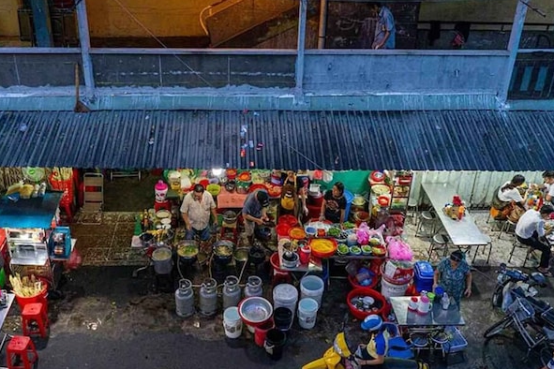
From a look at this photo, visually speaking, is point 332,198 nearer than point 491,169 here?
No

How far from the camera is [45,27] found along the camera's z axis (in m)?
14.6

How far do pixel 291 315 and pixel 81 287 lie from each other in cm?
512

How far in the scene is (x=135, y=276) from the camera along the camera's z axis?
1373 centimetres

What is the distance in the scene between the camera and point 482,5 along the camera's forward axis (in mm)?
17736

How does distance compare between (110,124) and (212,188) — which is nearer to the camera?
(110,124)

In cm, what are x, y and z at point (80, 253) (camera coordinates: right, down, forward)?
(-510, 178, 1444)

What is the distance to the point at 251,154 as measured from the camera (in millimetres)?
11630

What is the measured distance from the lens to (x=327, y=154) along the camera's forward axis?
11761 mm

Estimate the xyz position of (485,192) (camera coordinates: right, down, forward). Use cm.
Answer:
(603, 22, 1669)

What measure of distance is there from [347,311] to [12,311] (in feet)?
24.9

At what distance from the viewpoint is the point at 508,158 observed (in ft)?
39.1

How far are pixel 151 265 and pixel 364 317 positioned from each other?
5.19 m

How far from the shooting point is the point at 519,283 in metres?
12.9

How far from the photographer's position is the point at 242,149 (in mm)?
11717

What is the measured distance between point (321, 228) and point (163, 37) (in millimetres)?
9113

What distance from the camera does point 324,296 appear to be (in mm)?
13526

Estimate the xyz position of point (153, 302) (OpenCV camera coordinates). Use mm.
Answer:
(-2868, 2740, 13014)

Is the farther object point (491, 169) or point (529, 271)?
point (529, 271)

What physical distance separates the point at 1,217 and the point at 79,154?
2606 millimetres

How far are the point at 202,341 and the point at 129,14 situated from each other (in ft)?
32.9
